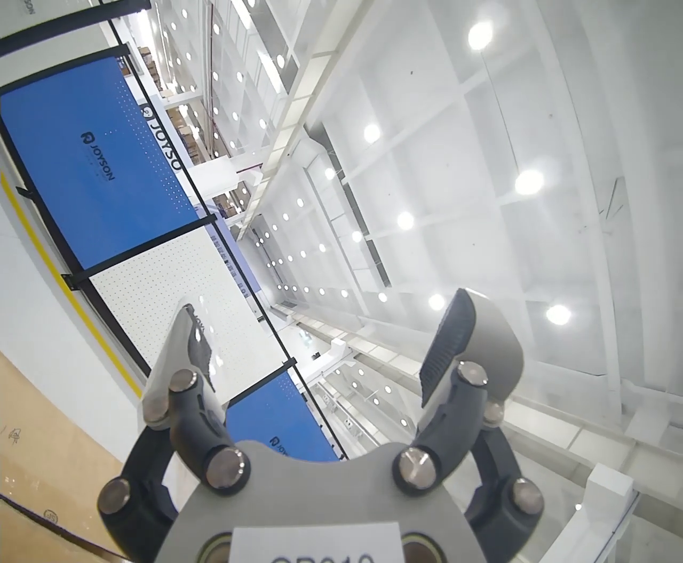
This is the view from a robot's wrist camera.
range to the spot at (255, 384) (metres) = 2.32
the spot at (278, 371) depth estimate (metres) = 2.38
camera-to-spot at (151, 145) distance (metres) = 1.95
